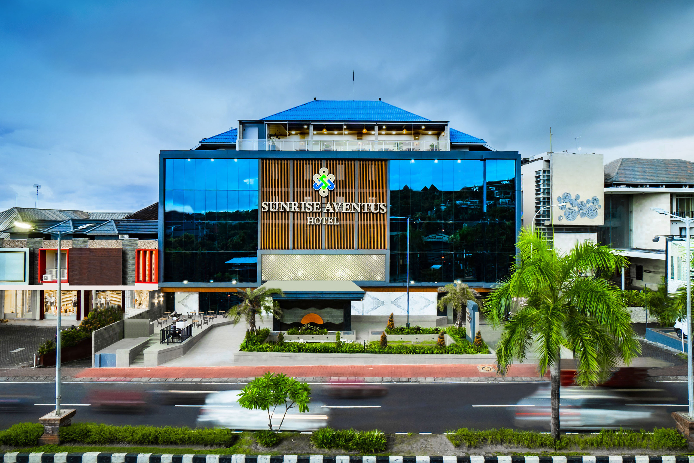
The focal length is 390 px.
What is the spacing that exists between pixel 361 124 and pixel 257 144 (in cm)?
1090

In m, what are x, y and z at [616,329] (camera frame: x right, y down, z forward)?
(8.08, 2.93, 11.61)

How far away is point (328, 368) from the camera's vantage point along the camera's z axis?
2359 cm

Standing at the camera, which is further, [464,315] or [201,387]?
[464,315]

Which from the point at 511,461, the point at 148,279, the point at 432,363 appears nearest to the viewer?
the point at 511,461

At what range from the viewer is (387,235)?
38.0m

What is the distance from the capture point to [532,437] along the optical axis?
44.4ft

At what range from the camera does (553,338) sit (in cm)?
1184

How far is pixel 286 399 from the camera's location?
59.1 ft

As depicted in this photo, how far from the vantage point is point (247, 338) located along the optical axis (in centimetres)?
2609

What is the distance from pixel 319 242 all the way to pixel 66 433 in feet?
84.9

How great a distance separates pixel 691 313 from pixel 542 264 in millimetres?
13866

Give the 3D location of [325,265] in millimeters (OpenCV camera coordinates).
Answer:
(-2146, 3284, 37812)

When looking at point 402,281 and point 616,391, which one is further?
point 402,281

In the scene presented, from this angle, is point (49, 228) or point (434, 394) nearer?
point (434, 394)

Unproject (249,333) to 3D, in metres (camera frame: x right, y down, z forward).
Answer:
(-6.66, 7.00, 26.50)

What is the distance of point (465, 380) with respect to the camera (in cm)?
2156

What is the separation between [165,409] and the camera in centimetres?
1800

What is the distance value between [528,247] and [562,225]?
34418 millimetres

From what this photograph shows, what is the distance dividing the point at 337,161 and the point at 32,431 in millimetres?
29619

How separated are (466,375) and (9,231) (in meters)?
44.2

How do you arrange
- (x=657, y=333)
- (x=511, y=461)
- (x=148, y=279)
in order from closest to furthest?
(x=511, y=461)
(x=657, y=333)
(x=148, y=279)

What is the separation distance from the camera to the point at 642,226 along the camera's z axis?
47.6 meters
